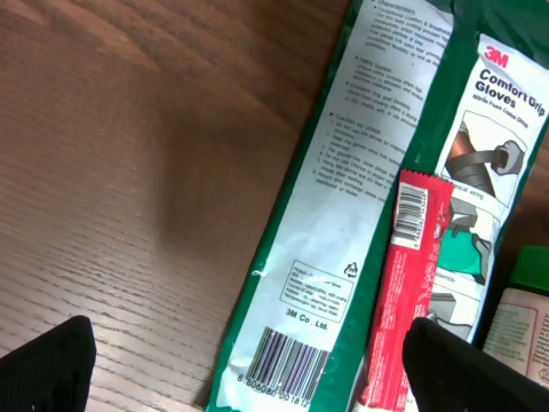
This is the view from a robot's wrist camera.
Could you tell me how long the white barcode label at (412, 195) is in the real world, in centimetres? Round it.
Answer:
3 cm
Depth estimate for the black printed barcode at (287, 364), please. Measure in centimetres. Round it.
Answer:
19 cm
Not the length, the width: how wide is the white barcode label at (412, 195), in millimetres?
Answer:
15 mm
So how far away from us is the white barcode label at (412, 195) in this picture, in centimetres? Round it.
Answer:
19 cm
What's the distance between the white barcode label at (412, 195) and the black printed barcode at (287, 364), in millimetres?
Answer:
109 mm
